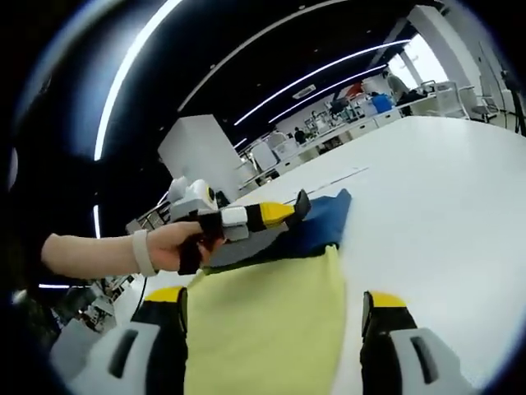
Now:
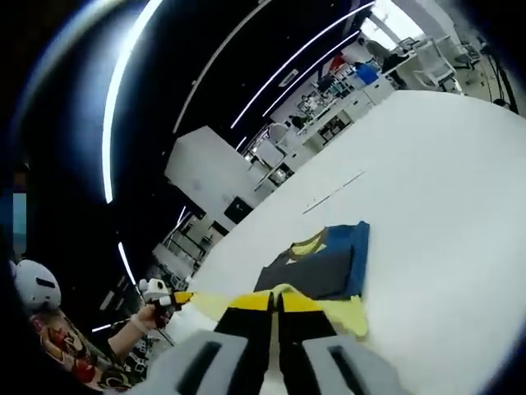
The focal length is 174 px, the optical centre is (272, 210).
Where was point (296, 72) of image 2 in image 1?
[313, 87]
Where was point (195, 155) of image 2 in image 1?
[191, 139]
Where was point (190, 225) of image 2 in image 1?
[169, 210]
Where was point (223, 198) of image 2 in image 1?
hidden
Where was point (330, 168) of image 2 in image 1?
[317, 170]
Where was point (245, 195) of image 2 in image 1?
[229, 191]
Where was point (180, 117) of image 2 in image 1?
[189, 97]
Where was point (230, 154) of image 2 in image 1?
[226, 147]
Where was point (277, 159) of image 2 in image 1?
[269, 163]
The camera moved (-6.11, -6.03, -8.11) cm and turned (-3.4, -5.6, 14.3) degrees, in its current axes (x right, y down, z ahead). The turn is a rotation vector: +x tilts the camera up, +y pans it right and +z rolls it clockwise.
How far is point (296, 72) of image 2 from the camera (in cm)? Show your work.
Match in image 1: (313, 87)
Lens distortion: too large to triangulate
Depth ≈ 467.0 cm
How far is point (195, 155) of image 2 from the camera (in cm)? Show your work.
Match in image 1: (191, 139)
Lens distortion: too large to triangulate
Depth ≈ 276.5 cm
